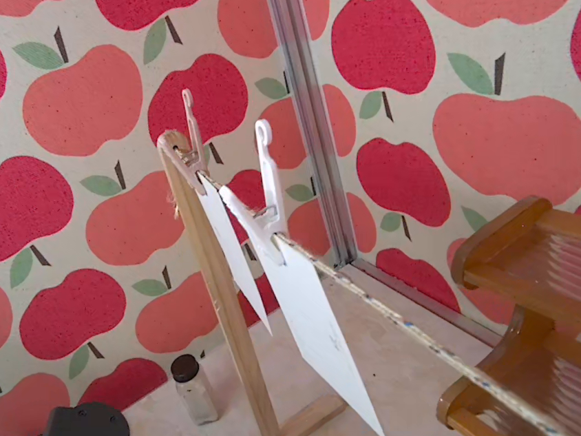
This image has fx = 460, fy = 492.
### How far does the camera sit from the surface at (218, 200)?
0.354 m

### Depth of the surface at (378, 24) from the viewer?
0.697 m

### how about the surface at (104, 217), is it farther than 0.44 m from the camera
yes

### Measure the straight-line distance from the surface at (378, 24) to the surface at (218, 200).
0.447 m

